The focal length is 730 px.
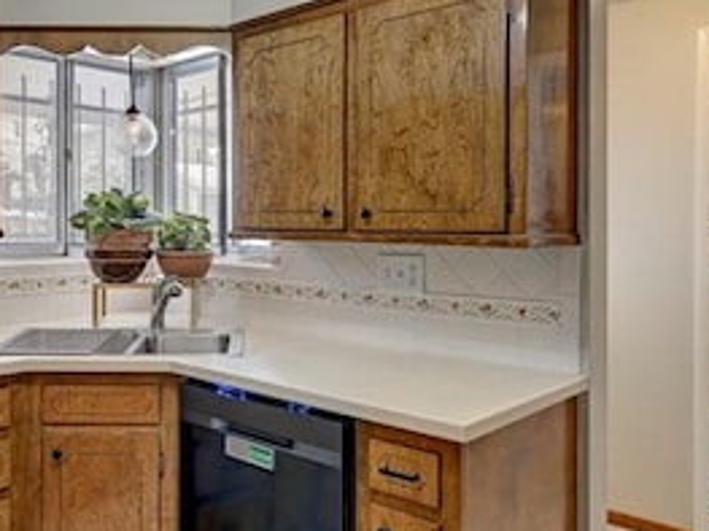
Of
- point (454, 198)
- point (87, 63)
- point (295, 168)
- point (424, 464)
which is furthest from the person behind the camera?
point (87, 63)

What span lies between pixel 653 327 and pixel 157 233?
2.19 metres

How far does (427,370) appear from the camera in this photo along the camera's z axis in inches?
86.1

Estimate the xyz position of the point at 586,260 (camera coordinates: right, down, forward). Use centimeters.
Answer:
(63, -2, 220)

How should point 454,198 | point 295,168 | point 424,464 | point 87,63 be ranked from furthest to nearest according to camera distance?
1. point 87,63
2. point 295,168
3. point 454,198
4. point 424,464

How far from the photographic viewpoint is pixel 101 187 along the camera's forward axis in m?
3.17

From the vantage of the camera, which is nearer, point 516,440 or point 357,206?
point 516,440

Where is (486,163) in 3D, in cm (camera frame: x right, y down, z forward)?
(33, -27, 198)

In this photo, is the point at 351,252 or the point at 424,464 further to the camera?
the point at 351,252

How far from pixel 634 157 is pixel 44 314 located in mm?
2645

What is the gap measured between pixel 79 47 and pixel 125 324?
1.09 meters

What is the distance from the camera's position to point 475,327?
240 centimetres

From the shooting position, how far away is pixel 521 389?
1981mm

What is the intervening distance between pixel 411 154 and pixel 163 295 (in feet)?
3.42

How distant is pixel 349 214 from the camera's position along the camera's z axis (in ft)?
7.46

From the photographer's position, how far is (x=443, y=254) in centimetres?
248

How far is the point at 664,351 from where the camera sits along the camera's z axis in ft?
11.2

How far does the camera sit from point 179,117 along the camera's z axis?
131 inches

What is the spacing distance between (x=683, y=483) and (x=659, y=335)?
0.62 meters

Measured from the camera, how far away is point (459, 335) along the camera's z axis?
243 centimetres

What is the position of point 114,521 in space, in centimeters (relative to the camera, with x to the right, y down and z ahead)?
(-75, 79, 221)

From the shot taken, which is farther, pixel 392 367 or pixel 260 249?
pixel 260 249

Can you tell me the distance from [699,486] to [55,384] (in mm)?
2661
